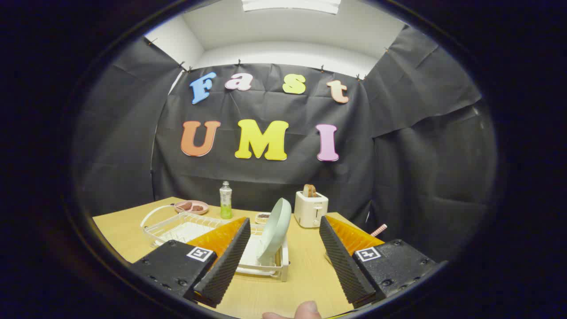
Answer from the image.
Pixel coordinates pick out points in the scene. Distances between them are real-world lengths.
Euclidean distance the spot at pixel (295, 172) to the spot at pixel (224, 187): 44 cm
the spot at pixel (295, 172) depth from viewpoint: 89 cm
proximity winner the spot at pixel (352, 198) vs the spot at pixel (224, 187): the spot at pixel (224, 187)
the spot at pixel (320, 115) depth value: 92 cm
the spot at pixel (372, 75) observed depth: 78 cm
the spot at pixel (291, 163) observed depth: 90 cm
